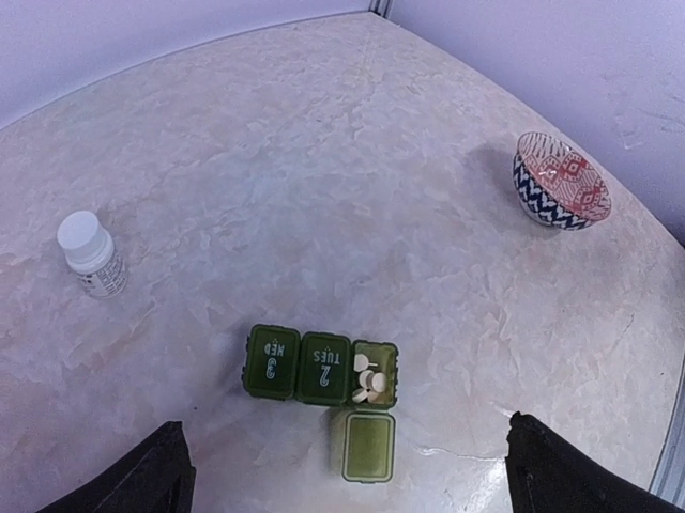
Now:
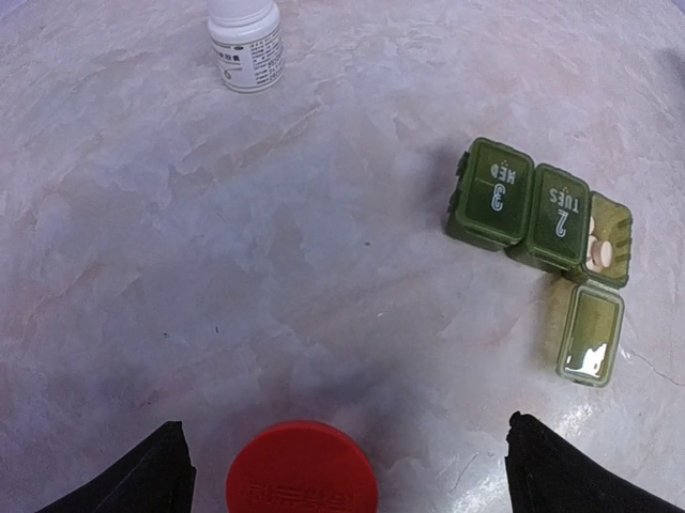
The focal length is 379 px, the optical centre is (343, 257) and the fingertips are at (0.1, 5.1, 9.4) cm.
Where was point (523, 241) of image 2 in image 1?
[294, 395]
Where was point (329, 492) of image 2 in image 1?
out of view
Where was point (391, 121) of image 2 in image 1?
[205, 310]
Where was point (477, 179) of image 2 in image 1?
[255, 357]
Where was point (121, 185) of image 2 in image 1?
[31, 377]
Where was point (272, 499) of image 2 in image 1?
out of view
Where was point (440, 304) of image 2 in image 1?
[252, 442]
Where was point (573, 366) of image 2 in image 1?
[356, 471]
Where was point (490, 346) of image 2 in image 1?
[294, 465]
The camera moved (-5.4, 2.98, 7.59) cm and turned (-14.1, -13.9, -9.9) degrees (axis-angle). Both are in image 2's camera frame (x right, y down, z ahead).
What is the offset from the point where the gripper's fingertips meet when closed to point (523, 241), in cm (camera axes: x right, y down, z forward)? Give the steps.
Match in image 1: (294, 395)
Lens distortion: too large to triangulate
Depth by eye ≈ 13.5 cm
Right of the camera ≈ 7.0 cm
Down from the camera ≈ -0.6 cm
Offset = (right, down, depth) - fingertips = (7.0, -0.6, 13.5) - (0.1, 5.1, 9.4) = (6.9, -5.7, 4.1) cm
Between the fingers? no
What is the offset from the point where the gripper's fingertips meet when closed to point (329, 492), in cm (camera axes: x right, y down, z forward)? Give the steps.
Match in image 1: out of view, so can't triangulate
Depth by eye ≈ 10.6 cm
Right of the camera ≈ -0.5 cm
Down from the camera ≈ 7.6 cm
Offset = (right, down, depth) - fingertips = (-0.5, 7.6, 10.6) - (0.1, 5.1, 9.4) = (-0.6, 2.5, 1.2) cm
Between the fingers? no
